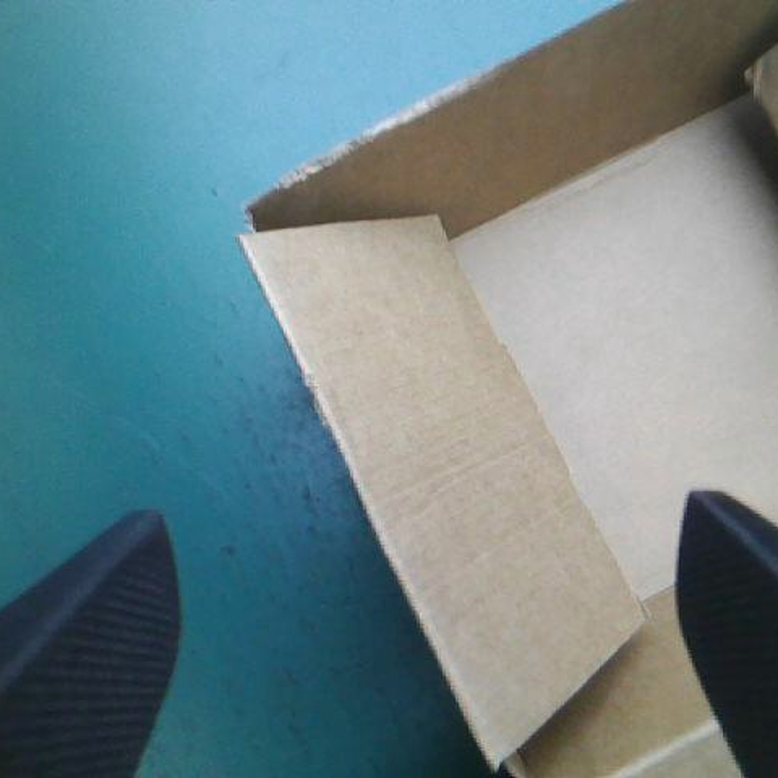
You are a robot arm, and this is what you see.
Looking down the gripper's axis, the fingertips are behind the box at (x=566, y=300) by 25 centimetres.
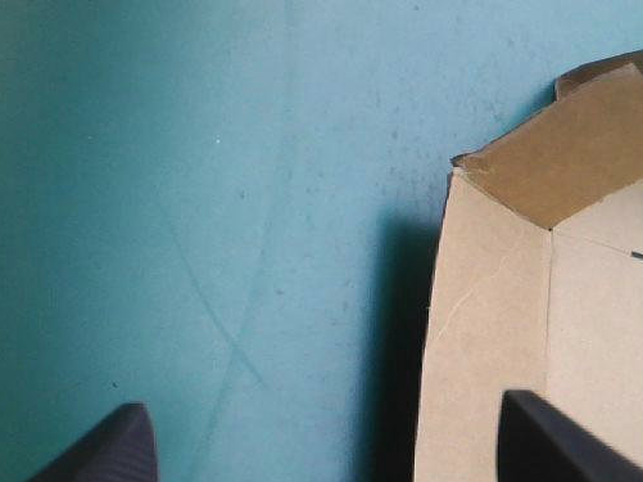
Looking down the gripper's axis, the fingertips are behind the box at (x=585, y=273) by 25 centimetres.
